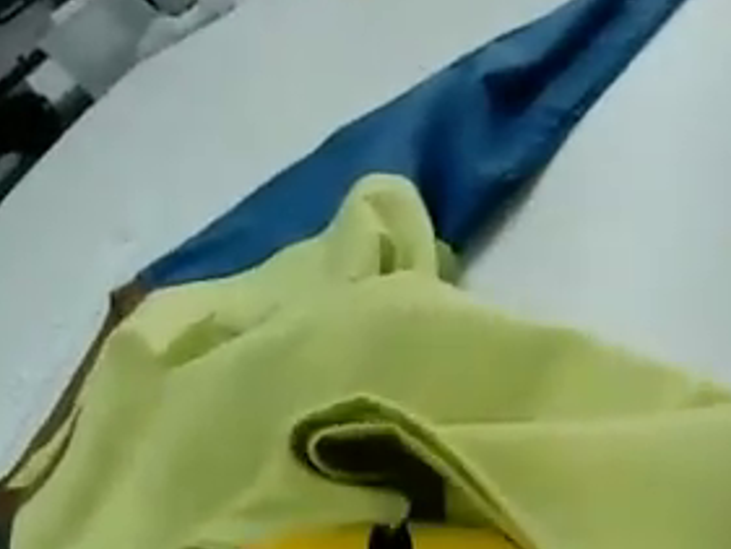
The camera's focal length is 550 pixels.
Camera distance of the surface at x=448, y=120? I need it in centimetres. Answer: 22 cm
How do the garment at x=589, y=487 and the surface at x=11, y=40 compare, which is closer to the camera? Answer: the garment at x=589, y=487
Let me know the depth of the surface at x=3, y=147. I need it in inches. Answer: 66 in
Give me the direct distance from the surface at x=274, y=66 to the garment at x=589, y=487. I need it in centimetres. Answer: 44 cm
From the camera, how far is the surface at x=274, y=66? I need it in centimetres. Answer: 45 cm
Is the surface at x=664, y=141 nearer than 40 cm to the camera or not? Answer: yes
